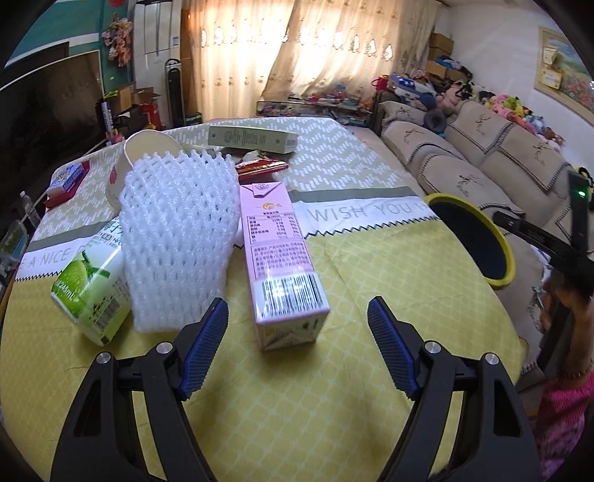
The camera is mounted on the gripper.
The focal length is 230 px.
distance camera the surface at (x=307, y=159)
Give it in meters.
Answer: Approximately 0.328 metres.
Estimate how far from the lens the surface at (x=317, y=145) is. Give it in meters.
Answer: Approximately 0.364 metres.
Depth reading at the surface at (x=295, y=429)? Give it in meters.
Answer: Approximately 0.103 metres.
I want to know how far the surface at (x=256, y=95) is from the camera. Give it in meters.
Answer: Approximately 2.265 metres.
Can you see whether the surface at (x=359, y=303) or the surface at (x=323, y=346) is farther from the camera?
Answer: The surface at (x=359, y=303).
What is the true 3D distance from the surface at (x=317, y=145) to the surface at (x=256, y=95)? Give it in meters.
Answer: Approximately 2.529 metres.
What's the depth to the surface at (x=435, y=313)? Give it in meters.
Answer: Approximately 0.165 metres.
